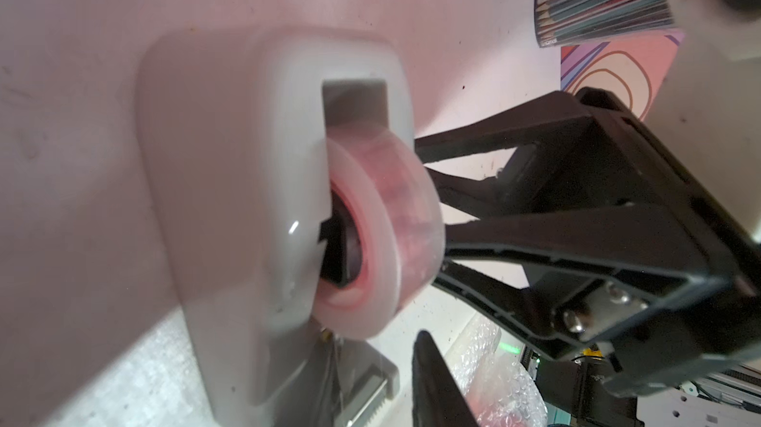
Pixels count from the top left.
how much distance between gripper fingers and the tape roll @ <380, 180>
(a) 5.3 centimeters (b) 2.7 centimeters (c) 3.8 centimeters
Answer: (a)
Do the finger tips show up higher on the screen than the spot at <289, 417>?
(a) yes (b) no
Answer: (a)
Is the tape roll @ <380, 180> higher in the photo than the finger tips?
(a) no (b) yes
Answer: (b)
